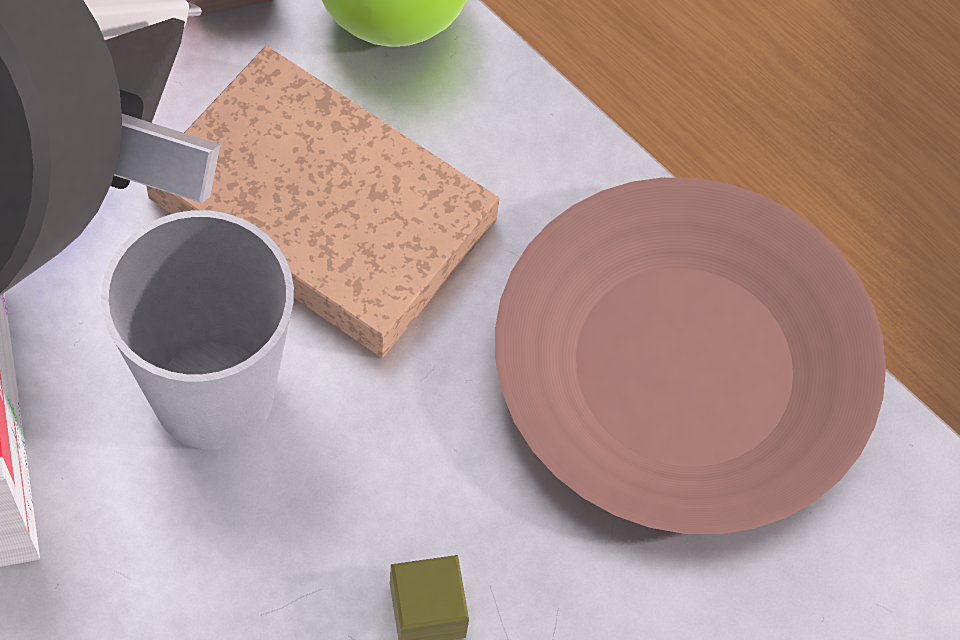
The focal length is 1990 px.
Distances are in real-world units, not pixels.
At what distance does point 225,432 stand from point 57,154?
1.526 feet

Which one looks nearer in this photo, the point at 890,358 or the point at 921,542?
the point at 921,542

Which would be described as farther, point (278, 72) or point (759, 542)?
point (278, 72)

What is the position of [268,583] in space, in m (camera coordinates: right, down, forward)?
(-0.089, 0.111, 0.837)

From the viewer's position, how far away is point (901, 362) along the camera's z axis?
195.4cm

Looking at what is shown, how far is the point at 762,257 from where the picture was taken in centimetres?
90.6

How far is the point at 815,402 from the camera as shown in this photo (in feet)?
2.881

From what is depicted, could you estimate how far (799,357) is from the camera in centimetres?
89.1

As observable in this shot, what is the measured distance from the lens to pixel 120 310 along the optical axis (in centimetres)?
80.1

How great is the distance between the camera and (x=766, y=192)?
2030 millimetres

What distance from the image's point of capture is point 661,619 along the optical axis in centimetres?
84.0

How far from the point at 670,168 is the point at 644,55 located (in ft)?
0.454

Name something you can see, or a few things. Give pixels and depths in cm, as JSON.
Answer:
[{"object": "cup", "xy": [201, 322], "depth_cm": 86.5}, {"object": "plate", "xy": [690, 355], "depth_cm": 89.0}]

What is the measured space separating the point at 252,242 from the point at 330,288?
0.249 feet

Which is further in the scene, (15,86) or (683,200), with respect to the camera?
(683,200)

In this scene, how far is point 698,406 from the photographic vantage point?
2.885 feet

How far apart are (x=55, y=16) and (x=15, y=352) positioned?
505 mm

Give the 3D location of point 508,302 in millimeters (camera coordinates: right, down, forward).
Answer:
(13, -8, 877)
